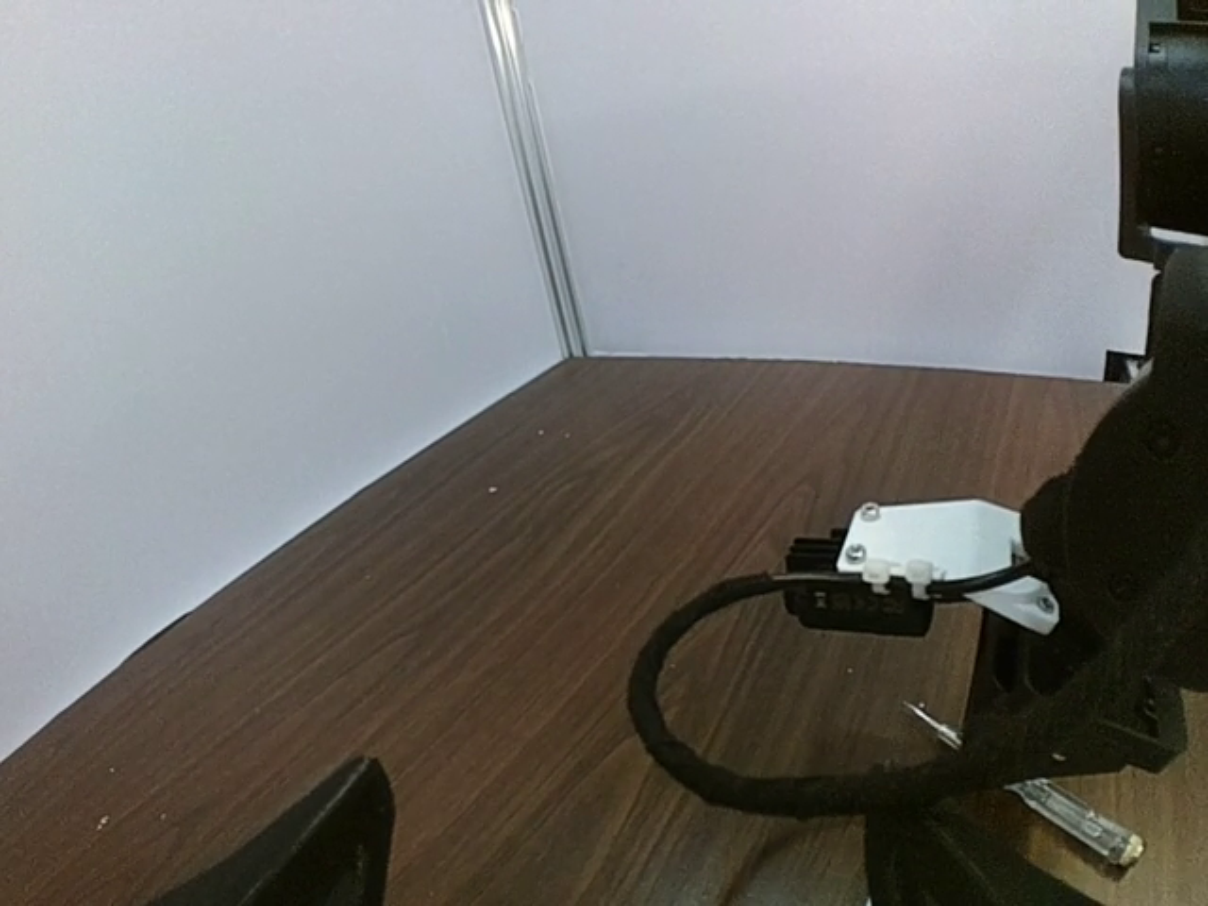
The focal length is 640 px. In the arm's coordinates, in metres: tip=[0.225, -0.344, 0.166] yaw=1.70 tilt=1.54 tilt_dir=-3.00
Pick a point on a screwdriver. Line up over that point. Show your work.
Screwdriver: at (1054, 803)
Spot straight below the gripper: below the picture
Gap right in the picture ≈ 0.148 m
Gap up in the picture ≈ 0.058 m
Picture right, in the arm's axes = (cos(yaw), sin(yaw)) = (cos(1.70), sin(1.70)) = (-0.129, 0.992)
Picture up, in the arm's axes = (-sin(yaw), cos(yaw)) = (-0.992, -0.129)
Move = gap right * picture right + gap up * picture up = 0.148 * (-0.129, 0.992) + 0.058 * (-0.992, -0.129) = (-0.077, 0.139) m
Target = tip + move = (0.225, -0.344) + (-0.077, 0.139) = (0.148, -0.205) m
Distance to move = sqrt((-0.077)^2 + 0.139^2) = 0.159 m
Lined up before moving (within 0.02 m)? 0.159 >= 0.02, so no
